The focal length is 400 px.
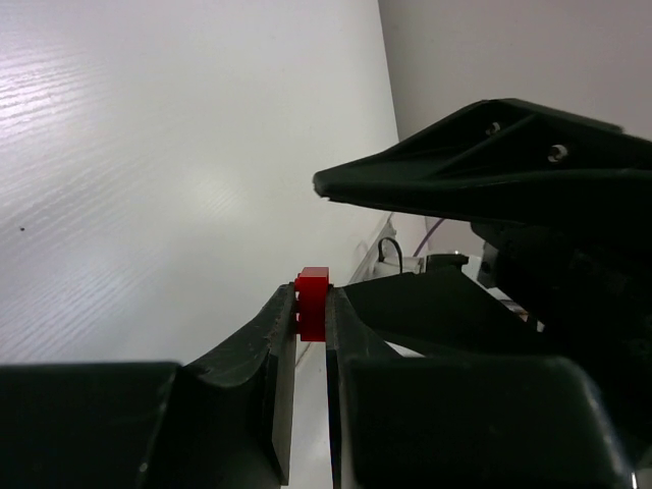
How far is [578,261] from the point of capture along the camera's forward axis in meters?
0.14

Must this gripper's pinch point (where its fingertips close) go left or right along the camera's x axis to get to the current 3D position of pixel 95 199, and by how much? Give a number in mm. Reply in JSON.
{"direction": "left", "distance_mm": 145}

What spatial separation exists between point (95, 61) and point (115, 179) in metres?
0.07

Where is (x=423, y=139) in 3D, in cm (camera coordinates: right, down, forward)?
(3.5, -4.0, 14.9)

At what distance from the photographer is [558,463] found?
0.094 feet

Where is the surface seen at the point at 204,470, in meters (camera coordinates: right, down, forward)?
(-0.016, 0.028, 0.049)

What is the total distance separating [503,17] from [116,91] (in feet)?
2.15

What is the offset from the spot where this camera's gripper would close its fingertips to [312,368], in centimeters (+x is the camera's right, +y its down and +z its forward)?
(-1.6, 13.7, 35.5)

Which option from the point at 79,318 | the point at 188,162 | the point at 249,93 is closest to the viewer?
the point at 79,318

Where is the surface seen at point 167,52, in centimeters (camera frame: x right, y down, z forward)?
(-12.4, -14.7, 30.2)

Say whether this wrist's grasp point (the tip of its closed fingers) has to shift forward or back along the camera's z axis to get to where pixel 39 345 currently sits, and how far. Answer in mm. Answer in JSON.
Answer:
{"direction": "forward", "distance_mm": 81}

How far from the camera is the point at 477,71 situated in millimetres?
727

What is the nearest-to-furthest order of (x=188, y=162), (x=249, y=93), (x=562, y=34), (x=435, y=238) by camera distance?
(x=188, y=162), (x=249, y=93), (x=562, y=34), (x=435, y=238)

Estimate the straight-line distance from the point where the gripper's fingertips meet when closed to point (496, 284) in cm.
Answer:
9.0

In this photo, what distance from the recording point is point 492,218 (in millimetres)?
121

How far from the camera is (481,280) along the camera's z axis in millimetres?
190

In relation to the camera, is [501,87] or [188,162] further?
[501,87]

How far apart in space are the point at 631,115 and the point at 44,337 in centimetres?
85.1

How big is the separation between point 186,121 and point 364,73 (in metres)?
0.39

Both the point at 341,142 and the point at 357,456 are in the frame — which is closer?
the point at 357,456

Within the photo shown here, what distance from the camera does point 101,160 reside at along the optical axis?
26.0 centimetres

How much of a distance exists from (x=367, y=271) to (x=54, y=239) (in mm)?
471

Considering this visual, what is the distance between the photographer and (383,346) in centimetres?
8.8

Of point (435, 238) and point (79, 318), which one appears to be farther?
point (435, 238)

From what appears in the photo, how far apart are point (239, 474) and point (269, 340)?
0.03 m

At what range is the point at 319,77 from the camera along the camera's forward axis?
50.3cm

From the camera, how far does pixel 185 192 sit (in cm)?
32.2
